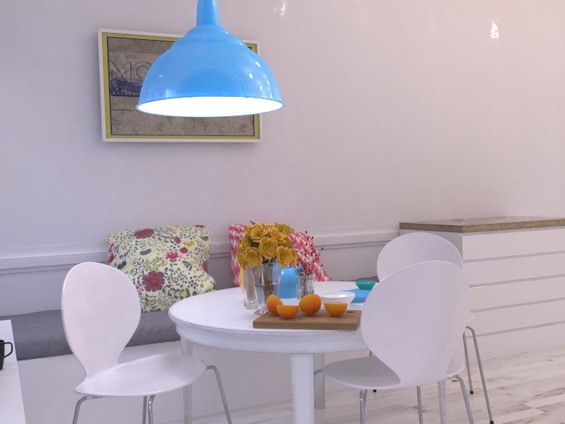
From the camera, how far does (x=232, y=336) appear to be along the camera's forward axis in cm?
212

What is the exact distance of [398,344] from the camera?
200 cm

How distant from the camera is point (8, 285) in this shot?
342 cm

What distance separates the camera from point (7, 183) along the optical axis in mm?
3411

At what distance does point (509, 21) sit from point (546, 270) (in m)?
2.00

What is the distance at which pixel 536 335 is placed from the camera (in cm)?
407

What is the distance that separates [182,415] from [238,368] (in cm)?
35

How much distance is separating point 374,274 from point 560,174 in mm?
1923

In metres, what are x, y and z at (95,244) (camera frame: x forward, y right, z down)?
(3.60, -1.06, 0.19)

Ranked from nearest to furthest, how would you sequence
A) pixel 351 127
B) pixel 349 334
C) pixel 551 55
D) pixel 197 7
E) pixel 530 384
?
pixel 349 334 < pixel 197 7 < pixel 530 384 < pixel 351 127 < pixel 551 55

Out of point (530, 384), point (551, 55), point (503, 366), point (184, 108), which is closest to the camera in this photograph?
point (184, 108)

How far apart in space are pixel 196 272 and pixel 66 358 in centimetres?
81

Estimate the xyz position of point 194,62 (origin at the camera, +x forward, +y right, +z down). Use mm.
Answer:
(2196, -304, -519)

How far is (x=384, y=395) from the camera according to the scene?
329 centimetres

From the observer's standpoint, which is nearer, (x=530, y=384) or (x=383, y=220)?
(x=530, y=384)

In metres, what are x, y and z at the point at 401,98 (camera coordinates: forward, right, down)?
(4.45, 0.84, -0.80)

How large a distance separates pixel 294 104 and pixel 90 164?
52.9 inches

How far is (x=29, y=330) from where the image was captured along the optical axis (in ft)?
9.57

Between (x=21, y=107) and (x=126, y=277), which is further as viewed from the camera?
(x=21, y=107)

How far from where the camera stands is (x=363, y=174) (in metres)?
4.33

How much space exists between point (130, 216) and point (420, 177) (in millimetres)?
2078

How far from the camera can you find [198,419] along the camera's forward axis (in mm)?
3047
